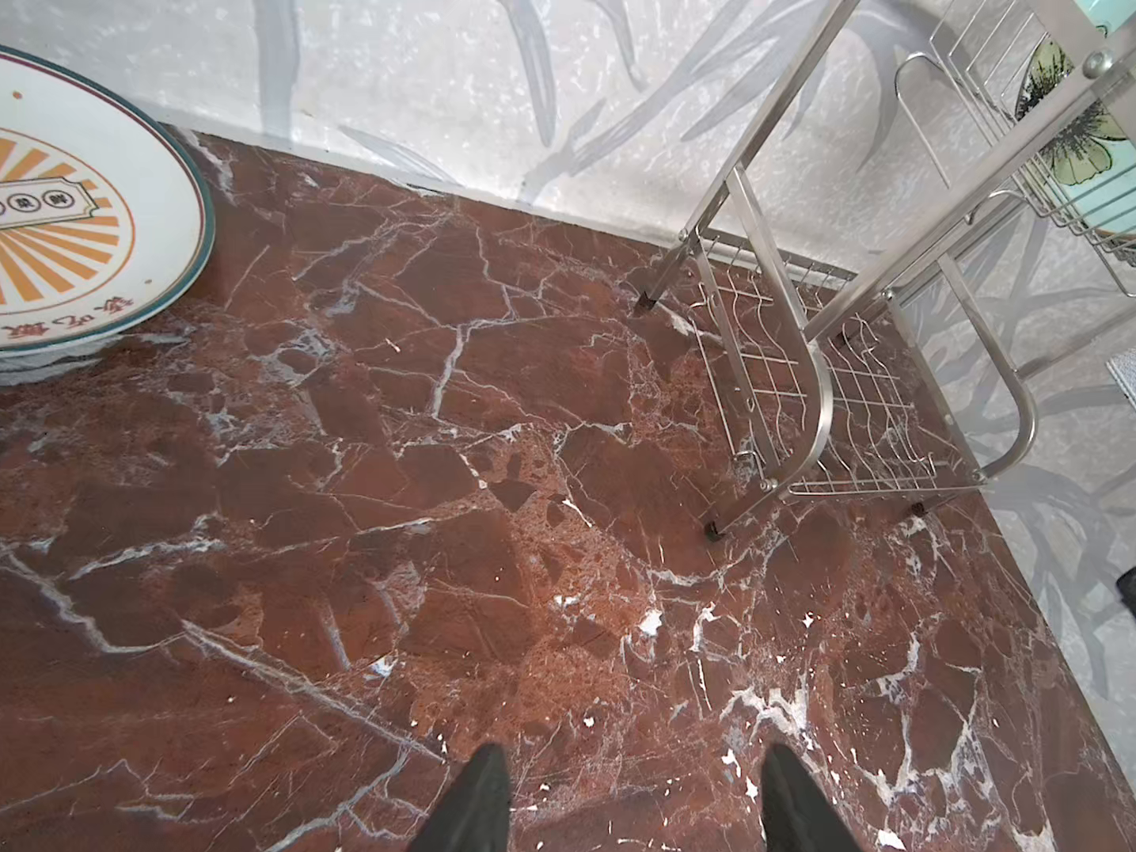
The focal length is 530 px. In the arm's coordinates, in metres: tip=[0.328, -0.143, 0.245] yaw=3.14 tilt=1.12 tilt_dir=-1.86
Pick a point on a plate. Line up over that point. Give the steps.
Plate: at (47, 199)
Going straight down, the gripper lands at: (410, 819)
Error right in the picture ≈ -0.258 m
Error up in the picture ≈ 0.277 m
Picture right, in the arm's axes = (cos(yaw), sin(yaw)) = (cos(3.14), sin(3.14)) = (-1.000, 0.002)
Picture up, in the arm's axes = (-sin(yaw), cos(yaw)) = (-0.002, -1.000)
Move = error right × picture right + error up × picture up = -0.258 × (-1.000, 0.002) + 0.277 × (-0.002, -1.000) = (0.257, -0.278) m
New position = tip + move = (0.328, -0.143) + (0.257, -0.278) = (0.585, -0.421) m
Length of the move = √(0.257² + (-0.278)²) = 0.379 m
Already lined up (within 0.02 m)? 0.379 ≥ 0.02, so no
